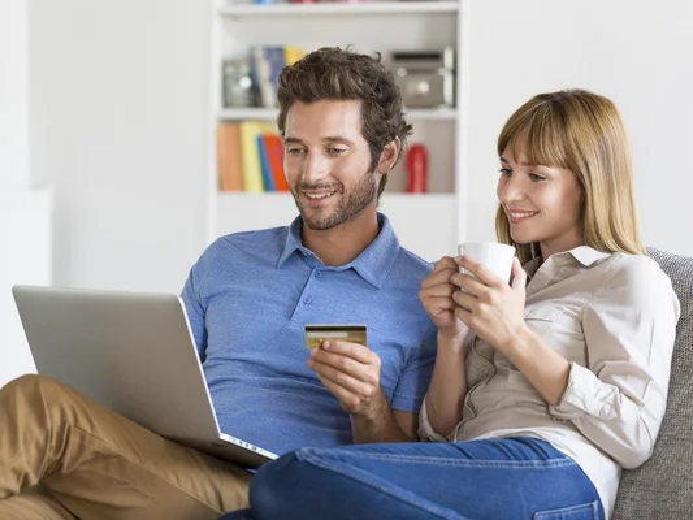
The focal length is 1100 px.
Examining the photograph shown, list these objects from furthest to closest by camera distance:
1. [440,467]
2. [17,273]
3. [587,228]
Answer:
[17,273]
[587,228]
[440,467]

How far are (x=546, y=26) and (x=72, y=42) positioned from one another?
194 cm

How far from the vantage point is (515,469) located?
1.64 metres

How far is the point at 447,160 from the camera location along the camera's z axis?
4.61 metres

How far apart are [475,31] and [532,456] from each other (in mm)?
2900

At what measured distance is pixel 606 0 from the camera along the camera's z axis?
4199mm

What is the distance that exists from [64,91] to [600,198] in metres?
3.14

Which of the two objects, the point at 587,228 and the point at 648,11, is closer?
the point at 587,228

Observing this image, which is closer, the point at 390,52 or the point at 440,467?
the point at 440,467

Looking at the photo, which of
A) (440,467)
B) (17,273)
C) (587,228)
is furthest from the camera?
(17,273)

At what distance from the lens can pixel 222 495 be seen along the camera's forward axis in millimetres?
1813

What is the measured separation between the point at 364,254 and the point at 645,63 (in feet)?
7.96

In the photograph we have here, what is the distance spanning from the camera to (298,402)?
207 cm

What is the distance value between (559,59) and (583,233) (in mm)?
2389

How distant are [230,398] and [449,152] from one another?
2.70 meters

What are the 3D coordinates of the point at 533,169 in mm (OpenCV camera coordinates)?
(338, -163, 1986)

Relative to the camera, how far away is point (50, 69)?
4584mm

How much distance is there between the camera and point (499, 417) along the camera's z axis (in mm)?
1850

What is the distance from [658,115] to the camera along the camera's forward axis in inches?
165

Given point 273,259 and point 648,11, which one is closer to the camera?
point 273,259

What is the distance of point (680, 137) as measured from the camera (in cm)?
418

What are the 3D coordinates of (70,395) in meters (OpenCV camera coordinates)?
(-0.44, 0.21, 1.73)

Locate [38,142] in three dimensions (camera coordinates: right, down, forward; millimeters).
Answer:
(-1300, -496, 4619)
